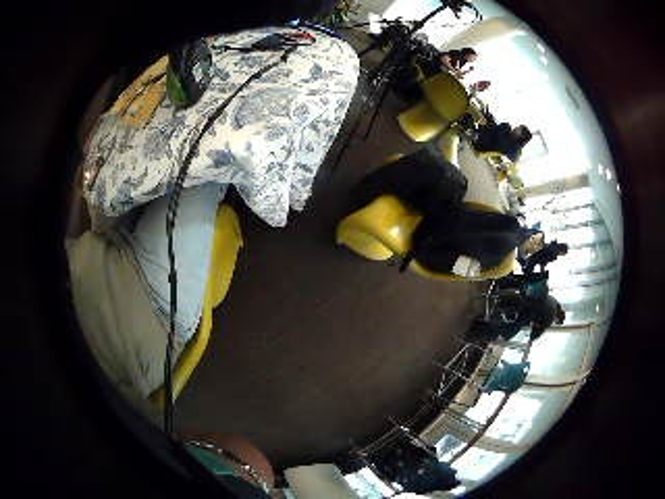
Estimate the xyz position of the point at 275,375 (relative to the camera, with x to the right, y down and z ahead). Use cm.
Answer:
(-43.1, 93.3, 83.7)

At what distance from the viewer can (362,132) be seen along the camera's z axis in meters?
1.285

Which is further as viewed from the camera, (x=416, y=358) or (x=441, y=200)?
(x=416, y=358)

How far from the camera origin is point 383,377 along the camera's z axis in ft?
3.611

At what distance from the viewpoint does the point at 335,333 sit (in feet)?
3.328

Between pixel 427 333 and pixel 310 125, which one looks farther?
pixel 427 333

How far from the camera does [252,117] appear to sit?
174 mm

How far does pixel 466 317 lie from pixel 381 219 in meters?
2.080

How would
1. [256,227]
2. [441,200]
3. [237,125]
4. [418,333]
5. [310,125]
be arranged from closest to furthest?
[237,125] → [310,125] → [441,200] → [256,227] → [418,333]

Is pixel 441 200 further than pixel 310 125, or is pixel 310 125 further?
pixel 441 200

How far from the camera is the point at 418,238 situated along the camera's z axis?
665 mm

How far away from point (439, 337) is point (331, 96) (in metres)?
2.087

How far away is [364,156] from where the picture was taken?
1.255m

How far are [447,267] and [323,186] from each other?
0.907 meters

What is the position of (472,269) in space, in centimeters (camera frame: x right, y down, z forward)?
(49.1, 10.8, 46.8)

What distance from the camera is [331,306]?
1027 millimetres

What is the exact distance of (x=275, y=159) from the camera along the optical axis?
242 millimetres

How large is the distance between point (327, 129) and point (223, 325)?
1.129 metres

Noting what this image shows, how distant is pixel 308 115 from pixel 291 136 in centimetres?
4.5

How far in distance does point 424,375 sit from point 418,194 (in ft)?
6.280

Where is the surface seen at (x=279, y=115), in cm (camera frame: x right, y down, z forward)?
(-8.6, -18.3, 18.9)

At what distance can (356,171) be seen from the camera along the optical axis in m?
1.207

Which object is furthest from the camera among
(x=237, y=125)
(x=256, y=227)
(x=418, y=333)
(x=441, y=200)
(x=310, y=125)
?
(x=418, y=333)
